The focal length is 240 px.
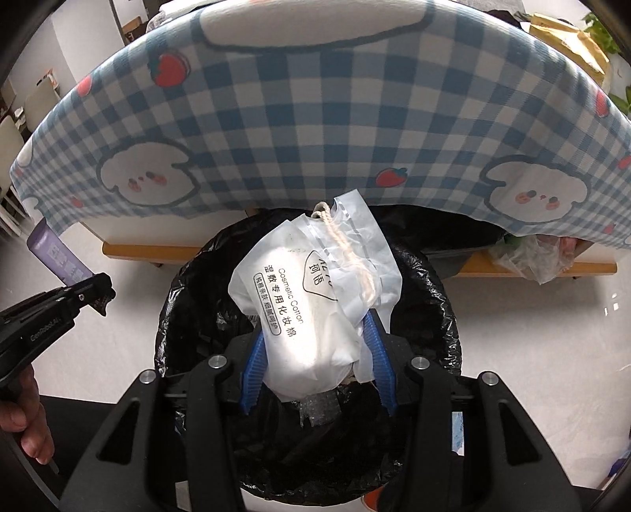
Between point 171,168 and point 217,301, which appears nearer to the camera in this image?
point 171,168

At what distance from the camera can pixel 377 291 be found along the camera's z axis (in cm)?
11.8

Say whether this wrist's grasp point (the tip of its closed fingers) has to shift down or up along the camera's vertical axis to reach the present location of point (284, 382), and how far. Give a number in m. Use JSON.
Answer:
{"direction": "down", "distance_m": 0.019}

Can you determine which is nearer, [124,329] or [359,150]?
[359,150]

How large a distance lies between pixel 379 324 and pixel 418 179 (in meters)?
0.11

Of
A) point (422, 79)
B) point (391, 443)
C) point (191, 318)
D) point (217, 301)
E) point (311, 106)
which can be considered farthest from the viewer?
point (217, 301)

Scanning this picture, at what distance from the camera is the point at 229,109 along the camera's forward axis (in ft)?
0.36

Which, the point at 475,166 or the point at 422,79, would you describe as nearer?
the point at 422,79

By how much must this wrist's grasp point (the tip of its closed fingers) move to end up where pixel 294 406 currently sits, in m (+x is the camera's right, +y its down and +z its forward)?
(-0.045, 0.204, 0.206)

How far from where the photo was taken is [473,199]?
17.2 cm

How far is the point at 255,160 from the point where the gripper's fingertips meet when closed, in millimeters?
110

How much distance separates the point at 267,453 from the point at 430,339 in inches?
7.97

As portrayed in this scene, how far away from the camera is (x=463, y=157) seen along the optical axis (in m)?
0.13

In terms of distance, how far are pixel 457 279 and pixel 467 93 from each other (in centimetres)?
45.9

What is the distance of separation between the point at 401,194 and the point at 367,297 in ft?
0.34

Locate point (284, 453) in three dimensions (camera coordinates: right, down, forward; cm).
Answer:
(-4.0, 21.2, 19.6)

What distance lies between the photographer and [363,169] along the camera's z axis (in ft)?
0.50

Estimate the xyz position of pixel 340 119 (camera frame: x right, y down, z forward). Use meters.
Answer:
(0.010, -0.073, 0.115)

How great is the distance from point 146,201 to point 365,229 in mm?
204

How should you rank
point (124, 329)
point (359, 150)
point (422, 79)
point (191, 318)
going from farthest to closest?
point (124, 329)
point (191, 318)
point (359, 150)
point (422, 79)

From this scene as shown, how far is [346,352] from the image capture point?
3.92 inches

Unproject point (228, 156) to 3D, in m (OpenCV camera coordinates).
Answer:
(-0.061, -0.066, 0.141)

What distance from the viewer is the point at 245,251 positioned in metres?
0.24

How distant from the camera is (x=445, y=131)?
0.374ft

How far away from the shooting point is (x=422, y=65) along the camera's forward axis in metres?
0.08

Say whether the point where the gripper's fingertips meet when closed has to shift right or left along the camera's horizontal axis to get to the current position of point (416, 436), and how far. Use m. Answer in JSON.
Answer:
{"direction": "right", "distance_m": 0.021}

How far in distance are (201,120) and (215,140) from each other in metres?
0.02
